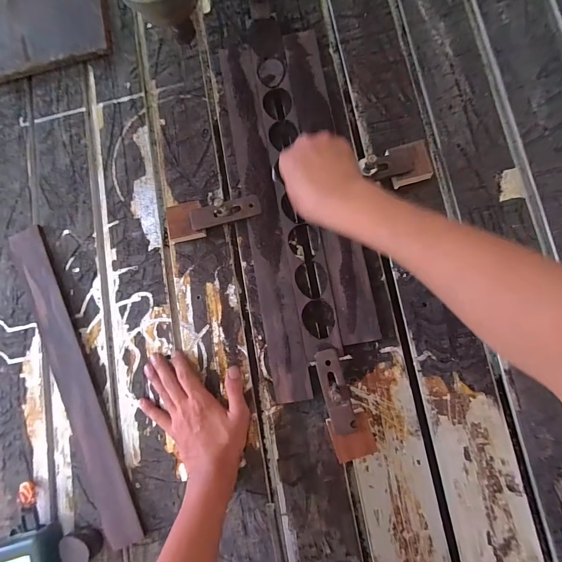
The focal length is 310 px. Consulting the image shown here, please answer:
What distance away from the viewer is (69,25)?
0.495 metres

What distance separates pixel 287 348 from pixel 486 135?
1.279 ft

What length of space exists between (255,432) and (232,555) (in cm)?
14.7

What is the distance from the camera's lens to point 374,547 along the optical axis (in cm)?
37.0

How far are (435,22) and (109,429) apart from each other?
0.737 m

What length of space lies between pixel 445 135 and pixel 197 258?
38.7 centimetres

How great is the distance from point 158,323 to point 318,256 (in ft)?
0.799

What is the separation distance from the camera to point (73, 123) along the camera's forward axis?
495 mm

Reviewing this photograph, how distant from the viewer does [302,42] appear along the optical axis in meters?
0.452

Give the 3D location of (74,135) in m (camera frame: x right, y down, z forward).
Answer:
(-0.329, -0.233, 0.493)

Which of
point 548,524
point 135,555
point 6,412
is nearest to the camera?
point 548,524

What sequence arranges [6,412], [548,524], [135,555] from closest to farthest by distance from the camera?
[548,524], [135,555], [6,412]

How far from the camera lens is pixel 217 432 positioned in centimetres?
36.8

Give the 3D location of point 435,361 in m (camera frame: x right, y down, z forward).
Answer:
(0.194, 0.102, 0.389)

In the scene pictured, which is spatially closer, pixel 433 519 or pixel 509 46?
pixel 433 519

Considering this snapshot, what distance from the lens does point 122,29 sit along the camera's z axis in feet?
1.671

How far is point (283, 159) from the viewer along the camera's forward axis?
0.338 m

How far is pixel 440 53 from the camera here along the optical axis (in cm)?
44.1

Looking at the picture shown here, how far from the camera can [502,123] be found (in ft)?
1.402

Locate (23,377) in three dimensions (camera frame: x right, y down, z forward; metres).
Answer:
(-0.374, 0.140, 0.448)

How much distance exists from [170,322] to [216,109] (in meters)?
0.329

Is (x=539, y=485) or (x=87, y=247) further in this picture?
(x=87, y=247)
